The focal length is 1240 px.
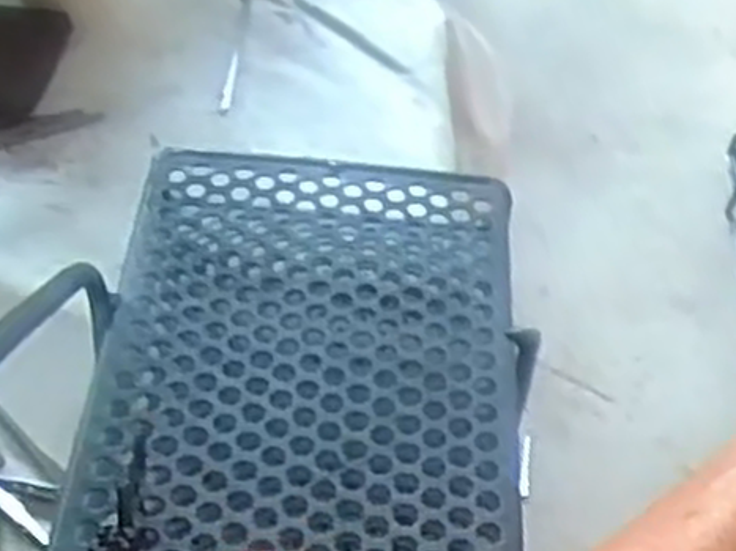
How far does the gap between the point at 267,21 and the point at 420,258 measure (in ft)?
0.927

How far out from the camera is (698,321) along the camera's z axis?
136.0cm

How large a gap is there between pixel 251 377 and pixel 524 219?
0.998 m

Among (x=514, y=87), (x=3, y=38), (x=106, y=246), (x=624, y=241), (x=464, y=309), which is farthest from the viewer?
(x=514, y=87)

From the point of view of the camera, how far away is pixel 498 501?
406 mm

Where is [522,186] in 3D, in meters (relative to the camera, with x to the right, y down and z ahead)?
(0.181, -0.104, 1.447)

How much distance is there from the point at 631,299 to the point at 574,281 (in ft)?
0.215

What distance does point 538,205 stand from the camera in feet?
4.690

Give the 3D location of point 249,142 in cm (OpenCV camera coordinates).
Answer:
(-6.0, -6.8, 62.9)

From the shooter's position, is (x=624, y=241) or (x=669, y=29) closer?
(x=624, y=241)

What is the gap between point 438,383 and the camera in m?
0.440

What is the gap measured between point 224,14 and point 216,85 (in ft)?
0.223

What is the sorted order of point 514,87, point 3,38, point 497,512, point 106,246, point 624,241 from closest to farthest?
point 497,512
point 106,246
point 3,38
point 624,241
point 514,87

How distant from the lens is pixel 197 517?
15.50 inches

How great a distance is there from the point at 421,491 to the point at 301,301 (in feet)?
0.304

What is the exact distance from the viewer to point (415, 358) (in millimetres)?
446

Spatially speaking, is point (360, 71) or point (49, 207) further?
point (360, 71)

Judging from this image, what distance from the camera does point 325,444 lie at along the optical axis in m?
0.418

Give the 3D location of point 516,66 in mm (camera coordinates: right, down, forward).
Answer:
(193, -272, 1603)

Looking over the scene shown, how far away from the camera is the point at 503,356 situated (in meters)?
0.451

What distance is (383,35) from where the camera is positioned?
0.700 meters

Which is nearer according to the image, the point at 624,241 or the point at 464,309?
the point at 464,309
